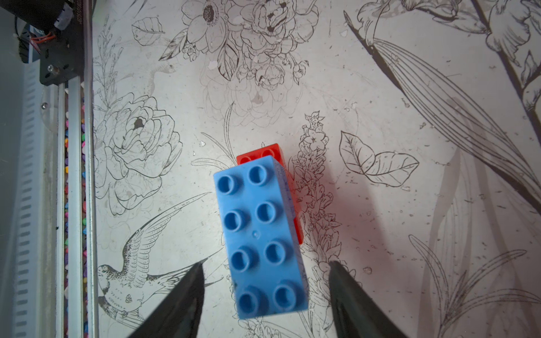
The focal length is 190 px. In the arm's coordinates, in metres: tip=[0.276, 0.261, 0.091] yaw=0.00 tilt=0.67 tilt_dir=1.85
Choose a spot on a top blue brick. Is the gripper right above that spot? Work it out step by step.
Top blue brick: at (269, 280)
Spot straight below the gripper: (266, 274)
Gap right in the picture ~ 0.004 m
Gap up in the picture ~ 0.002 m
Picture right, in the arm's axes = (cos(yaw), sin(yaw)) = (cos(0.00), sin(0.00)) = (1.000, 0.000)
Picture up, in the arm's axes = (-sin(yaw), cos(yaw)) = (0.000, 1.000)
Move = gap right * picture right + gap up * picture up = 0.004 * (1.000, 0.000) + 0.002 * (0.000, 1.000) = (0.004, 0.002) m
Goal = tip + move = (0.276, 0.261) + (0.004, 0.002) = (0.280, 0.263) m
Length of the move = sqrt(0.004**2 + 0.002**2) = 0.004 m
Lined up (within 0.02 m)? 0.004 < 0.02, so yes
